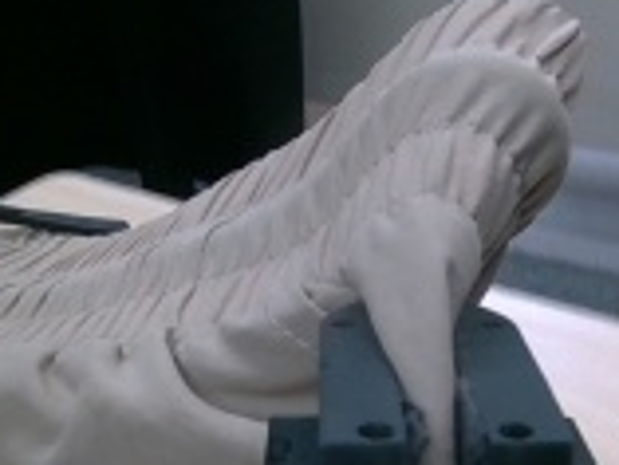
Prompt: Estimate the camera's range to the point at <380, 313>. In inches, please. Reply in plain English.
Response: Maybe 3.8 in.

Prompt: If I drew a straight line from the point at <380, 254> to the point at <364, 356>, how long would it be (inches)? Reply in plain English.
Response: 0.6 in

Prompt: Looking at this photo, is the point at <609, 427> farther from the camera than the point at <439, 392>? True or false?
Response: True.

